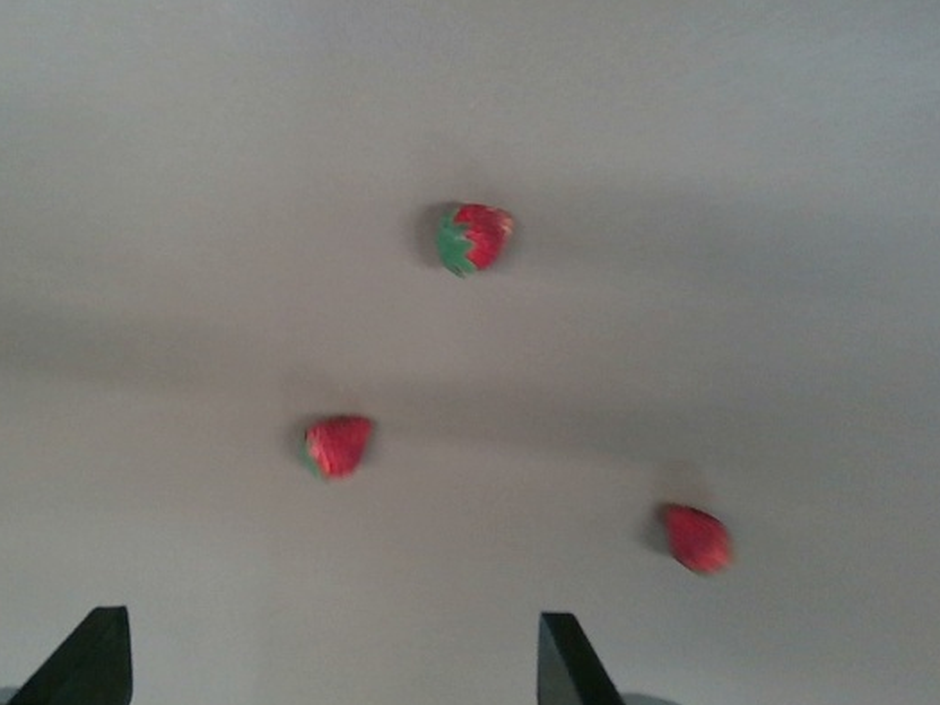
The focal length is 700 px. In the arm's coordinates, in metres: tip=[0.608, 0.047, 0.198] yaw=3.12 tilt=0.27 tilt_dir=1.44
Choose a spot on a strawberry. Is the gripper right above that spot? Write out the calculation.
Strawberry: pixel (476, 234)
Where the gripper would land: (372, 342)
Offset right in the image ≈ 0.048 m
Offset up in the image ≈ 0.059 m
Image right, in the arm's axes = (cos(yaw), sin(yaw)) = (cos(3.12), sin(3.12)) = (-1.000, 0.022)
Image up, in the arm's axes = (-sin(yaw), cos(yaw)) = (-0.022, -1.000)
Move = offset right * image right + offset up * image up = 0.048 * (-1.000, 0.022) + 0.059 * (-0.022, -1.000) = (-0.049, -0.058) m
Target = tip + move = (0.608, 0.047) + (-0.049, -0.058) = (0.559, -0.011) m
Distance to move = sqrt((-0.049)^2 + (-0.058)^2) = 0.076 m
Lined up (within 0.02 m)? 0.076 >= 0.02, so no
